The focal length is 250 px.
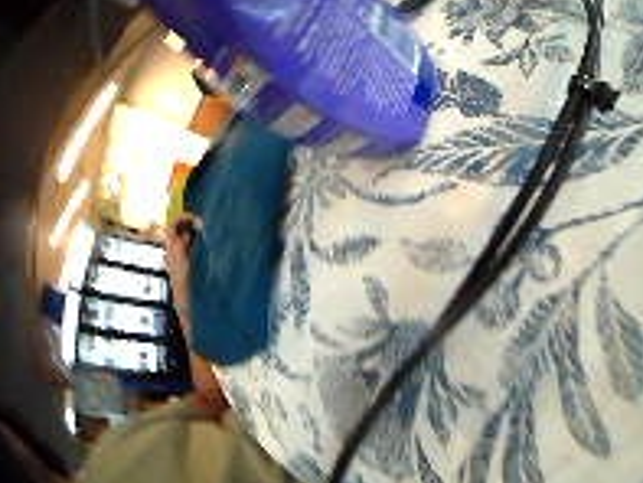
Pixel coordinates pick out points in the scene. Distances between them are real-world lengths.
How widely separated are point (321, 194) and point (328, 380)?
0.388 feet

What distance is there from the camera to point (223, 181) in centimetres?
24.5

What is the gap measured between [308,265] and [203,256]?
0.163 m

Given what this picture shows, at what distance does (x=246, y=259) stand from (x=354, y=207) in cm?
10.2

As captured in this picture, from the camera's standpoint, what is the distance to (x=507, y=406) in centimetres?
6.1

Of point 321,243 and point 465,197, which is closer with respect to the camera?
point 465,197

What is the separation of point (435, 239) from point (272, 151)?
0.167 meters

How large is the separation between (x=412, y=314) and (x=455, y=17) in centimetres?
18.6

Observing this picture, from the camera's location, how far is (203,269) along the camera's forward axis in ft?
0.889

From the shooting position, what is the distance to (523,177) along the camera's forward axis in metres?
0.073

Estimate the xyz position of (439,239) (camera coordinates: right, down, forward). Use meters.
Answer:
(0.049, -0.001, 0.098)

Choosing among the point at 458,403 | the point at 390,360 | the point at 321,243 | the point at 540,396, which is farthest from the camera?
the point at 321,243

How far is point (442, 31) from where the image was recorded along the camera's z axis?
0.119 m

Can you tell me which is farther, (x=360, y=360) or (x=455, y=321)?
(x=360, y=360)

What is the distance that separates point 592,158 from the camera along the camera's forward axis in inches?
2.06

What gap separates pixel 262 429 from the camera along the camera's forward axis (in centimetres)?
17.8

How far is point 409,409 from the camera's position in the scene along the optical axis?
0.091 m

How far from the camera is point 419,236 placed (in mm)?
106

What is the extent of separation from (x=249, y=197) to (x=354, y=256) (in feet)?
0.383

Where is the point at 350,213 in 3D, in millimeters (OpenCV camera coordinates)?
(17, -16, 145)

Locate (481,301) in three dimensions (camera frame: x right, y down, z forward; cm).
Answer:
(5.7, 2.3, 7.9)

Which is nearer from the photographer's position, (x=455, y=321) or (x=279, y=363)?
(x=455, y=321)

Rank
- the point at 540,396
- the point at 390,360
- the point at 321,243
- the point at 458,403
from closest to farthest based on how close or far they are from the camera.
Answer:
the point at 540,396 < the point at 458,403 < the point at 390,360 < the point at 321,243
